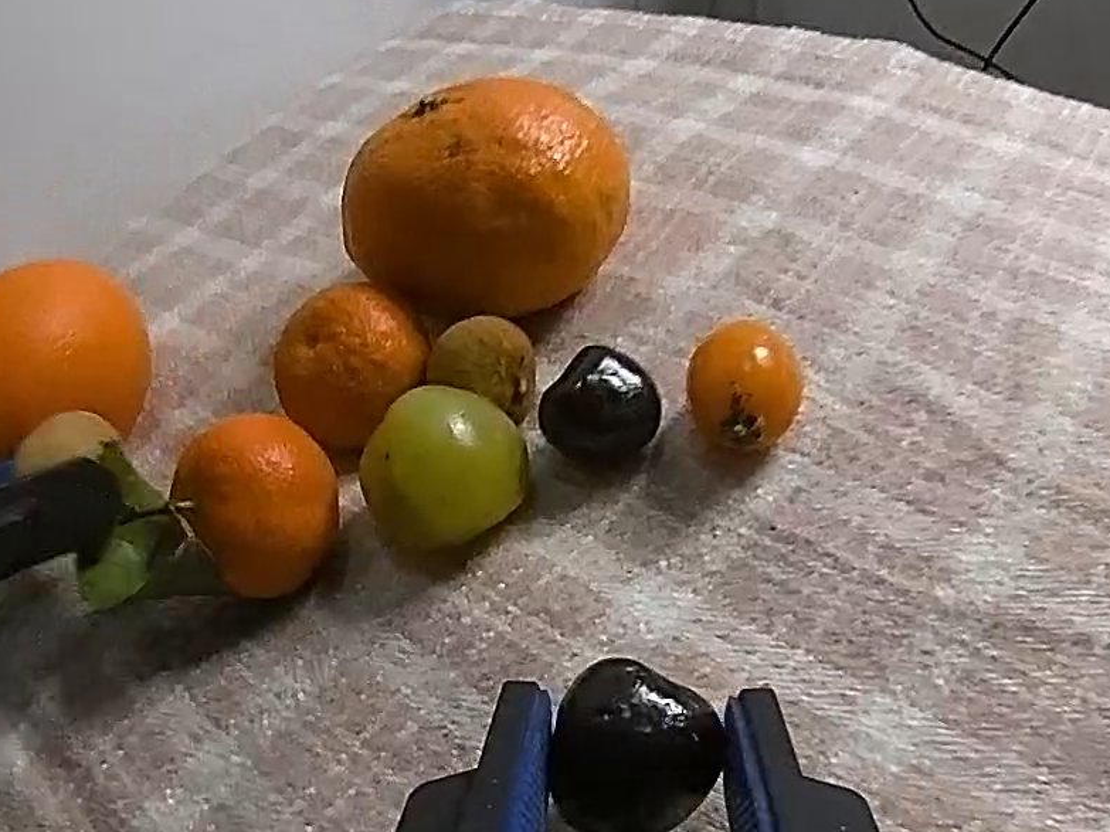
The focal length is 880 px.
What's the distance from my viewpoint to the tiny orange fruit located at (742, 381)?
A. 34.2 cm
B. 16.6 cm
B. 16.6 cm
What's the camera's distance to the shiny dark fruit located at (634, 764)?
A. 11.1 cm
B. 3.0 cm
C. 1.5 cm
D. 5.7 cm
A. 11.1 cm
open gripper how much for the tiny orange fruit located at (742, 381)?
2.3 cm
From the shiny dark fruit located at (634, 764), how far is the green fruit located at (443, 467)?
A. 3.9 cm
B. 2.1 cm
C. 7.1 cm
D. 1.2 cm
C. 7.1 cm
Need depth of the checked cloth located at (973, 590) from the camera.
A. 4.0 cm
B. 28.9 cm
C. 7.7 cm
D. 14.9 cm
D. 14.9 cm
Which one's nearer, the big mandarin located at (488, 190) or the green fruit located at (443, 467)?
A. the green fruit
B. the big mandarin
A. the green fruit
